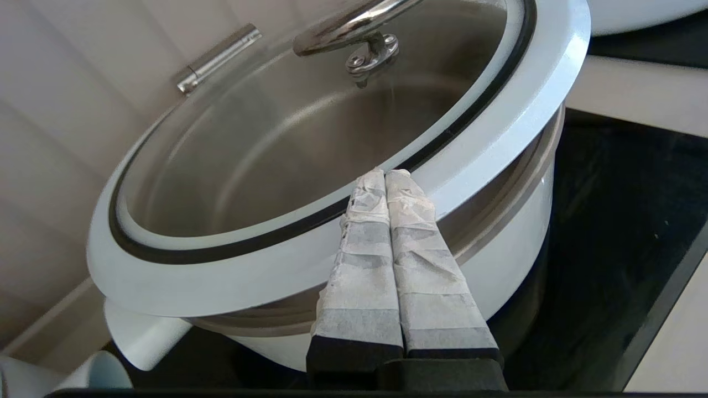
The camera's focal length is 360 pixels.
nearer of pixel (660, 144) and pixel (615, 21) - pixel (660, 144)
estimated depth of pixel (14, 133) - 32.3 centimetres
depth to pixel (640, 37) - 36.8 centimetres
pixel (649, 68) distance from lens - 34.4 centimetres
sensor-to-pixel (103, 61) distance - 34.5 centimetres
